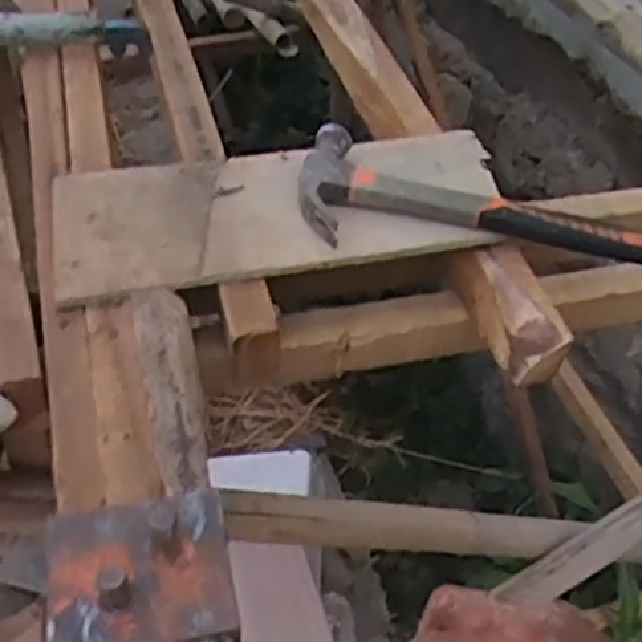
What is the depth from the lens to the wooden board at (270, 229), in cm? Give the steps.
Edge pixels: (52, 243), (492, 179)
Real size across the line of sight ≈ 36.0 cm
Size in the image = √((492 − 52)² + (243 − 179)²) = 445 px
Focal length ≈ 850 px
Distance from the camera = focal length × real size / size in the image = 850 × 36.0 / 445 = 68.8 cm
